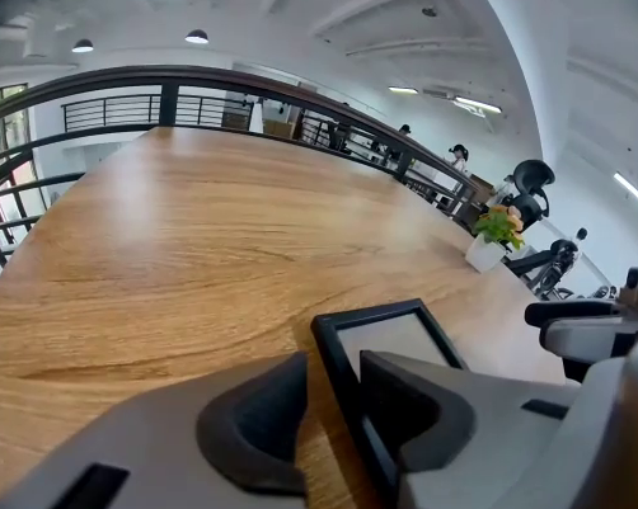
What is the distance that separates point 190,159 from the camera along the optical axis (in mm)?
300

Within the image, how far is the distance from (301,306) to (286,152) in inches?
21.09

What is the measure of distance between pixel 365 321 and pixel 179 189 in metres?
0.26

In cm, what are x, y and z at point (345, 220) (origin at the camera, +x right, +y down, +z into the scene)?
(3.9, -5.2, 28.5)

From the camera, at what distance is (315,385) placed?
9.9 centimetres

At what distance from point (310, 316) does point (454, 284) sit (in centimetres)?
23.3

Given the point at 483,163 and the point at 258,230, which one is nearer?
the point at 258,230

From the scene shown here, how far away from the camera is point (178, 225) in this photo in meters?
0.16

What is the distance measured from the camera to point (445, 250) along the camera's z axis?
341mm

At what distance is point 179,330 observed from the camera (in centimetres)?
9.7

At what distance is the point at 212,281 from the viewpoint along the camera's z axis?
13.3 cm

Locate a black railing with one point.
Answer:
(164, 105)

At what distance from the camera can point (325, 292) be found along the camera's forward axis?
0.16 m

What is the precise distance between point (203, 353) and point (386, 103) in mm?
6891

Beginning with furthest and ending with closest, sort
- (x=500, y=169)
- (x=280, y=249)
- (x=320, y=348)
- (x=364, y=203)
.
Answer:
(x=500, y=169) → (x=364, y=203) → (x=280, y=249) → (x=320, y=348)

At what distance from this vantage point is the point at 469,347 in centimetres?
15.4

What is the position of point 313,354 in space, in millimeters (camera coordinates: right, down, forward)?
(-4, 64, 114)

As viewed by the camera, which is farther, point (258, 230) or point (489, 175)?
point (489, 175)
